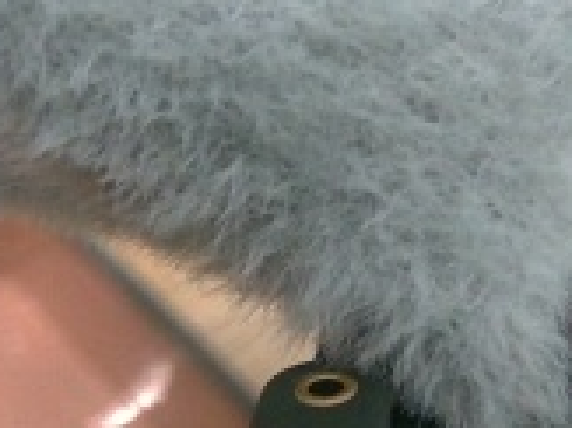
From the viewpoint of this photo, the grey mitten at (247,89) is 3.3 inches away.
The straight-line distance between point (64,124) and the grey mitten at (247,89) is 0.8 inches.
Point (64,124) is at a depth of 3.4 inches.
